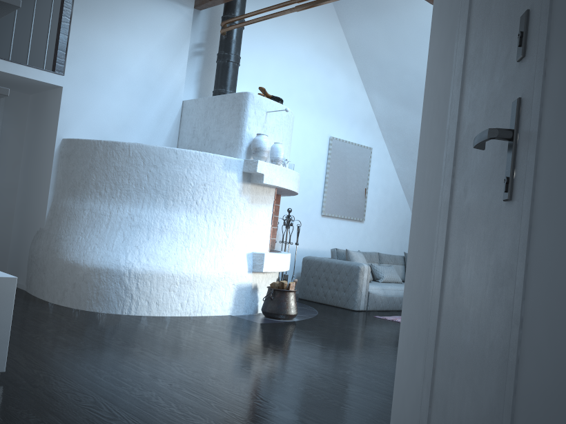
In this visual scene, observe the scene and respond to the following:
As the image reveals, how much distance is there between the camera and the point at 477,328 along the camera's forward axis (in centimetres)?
144

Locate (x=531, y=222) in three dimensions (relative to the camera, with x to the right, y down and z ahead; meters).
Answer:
(0.46, 0.02, 1.12)

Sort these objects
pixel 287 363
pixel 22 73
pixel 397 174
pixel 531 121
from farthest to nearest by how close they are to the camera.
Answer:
pixel 397 174 > pixel 22 73 > pixel 287 363 > pixel 531 121

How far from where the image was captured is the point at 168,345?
4.33 meters

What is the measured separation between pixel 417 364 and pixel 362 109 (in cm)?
776

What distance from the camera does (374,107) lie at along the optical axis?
9.73m

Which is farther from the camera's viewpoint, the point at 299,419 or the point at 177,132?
the point at 177,132

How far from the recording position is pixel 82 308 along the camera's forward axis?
18.1 feet

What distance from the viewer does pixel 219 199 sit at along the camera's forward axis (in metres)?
6.17

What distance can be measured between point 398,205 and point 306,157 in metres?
2.32

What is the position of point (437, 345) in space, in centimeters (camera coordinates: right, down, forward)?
(48, 42, 190)

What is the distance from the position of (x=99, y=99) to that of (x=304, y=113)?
10.4ft

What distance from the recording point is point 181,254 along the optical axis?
5.82 m

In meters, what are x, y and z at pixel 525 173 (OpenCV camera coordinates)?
(0.47, -0.08, 1.18)

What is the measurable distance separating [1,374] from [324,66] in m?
6.88

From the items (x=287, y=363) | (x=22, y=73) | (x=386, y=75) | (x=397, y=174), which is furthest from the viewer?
(x=397, y=174)

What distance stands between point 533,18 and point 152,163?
16.6 feet

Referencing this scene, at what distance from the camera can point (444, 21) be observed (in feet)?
8.07

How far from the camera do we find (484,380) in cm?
133

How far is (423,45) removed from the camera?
845cm

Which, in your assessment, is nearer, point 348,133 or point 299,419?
point 299,419

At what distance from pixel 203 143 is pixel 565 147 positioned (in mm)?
6006
